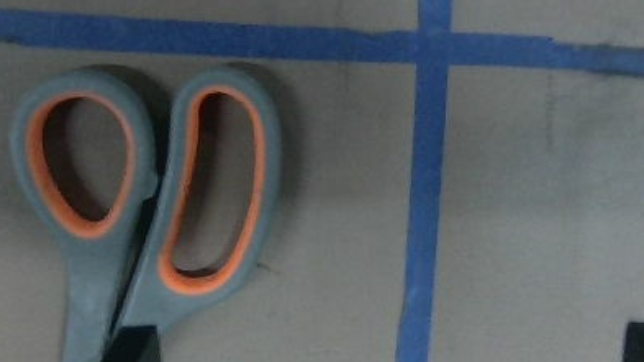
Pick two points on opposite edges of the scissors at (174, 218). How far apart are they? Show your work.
Physical size ≈ 6.4 cm
Edges: (58, 241), (274, 199)
Size in the image = √((274 - 58)² + (241 - 199)²) = 220 px
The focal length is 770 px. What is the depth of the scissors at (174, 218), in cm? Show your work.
Distance from the camera = focal length × physical size / size in the image = 770 × 6.4 / 220 = 22.4 cm
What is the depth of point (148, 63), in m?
0.225
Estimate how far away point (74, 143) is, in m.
0.227
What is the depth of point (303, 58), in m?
0.230
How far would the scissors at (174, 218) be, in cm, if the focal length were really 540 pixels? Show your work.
Distance from the camera = focal length × physical size / size in the image = 540 × 6.4 / 220 = 15.7 cm
